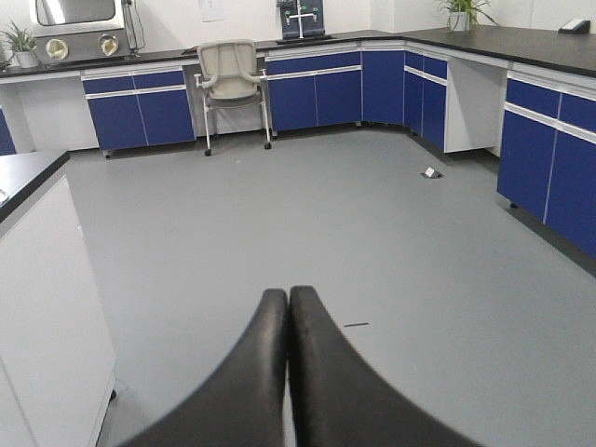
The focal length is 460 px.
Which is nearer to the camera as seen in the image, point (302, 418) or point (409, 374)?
point (302, 418)

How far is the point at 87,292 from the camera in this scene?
4.233 feet

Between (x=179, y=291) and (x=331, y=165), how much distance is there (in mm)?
1613

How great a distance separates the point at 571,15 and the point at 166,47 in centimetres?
310.8

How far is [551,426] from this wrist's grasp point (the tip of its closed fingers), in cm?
139.4

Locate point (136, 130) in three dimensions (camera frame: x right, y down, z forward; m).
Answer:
(-1.215, -0.588, 3.740)

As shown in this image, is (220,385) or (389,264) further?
(389,264)

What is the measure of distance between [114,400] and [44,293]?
1.794 feet

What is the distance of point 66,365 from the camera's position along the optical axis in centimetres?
112.0

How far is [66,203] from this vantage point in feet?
3.97

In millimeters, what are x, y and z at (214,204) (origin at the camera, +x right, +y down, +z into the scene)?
(-432, 4, 2750)

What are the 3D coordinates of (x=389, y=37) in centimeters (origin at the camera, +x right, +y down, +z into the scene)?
(77.3, -125.6, 351.1)

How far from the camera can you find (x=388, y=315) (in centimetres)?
167.1

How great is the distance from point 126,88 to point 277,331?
383.2 centimetres

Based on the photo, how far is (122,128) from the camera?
12.214 feet

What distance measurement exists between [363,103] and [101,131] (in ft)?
7.03

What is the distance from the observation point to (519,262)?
190.5cm

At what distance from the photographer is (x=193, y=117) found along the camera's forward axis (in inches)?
151.39

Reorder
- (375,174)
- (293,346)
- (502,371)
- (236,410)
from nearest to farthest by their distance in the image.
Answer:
(236,410) < (293,346) < (502,371) < (375,174)

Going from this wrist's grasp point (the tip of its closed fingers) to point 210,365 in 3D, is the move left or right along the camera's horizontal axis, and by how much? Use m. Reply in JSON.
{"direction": "left", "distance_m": 0.249}

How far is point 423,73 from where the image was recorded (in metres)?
3.15

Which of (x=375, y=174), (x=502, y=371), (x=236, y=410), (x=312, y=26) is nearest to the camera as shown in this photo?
(x=236, y=410)

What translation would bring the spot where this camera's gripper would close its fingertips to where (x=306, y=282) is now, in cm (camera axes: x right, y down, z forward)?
(8.0, 29.6, 178.7)

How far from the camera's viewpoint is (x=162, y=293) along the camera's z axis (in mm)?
1929

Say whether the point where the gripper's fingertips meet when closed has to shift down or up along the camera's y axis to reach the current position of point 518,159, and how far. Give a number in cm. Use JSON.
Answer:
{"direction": "up", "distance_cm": 23.2}

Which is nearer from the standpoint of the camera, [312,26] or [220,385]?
[220,385]

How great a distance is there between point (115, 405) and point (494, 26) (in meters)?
3.31
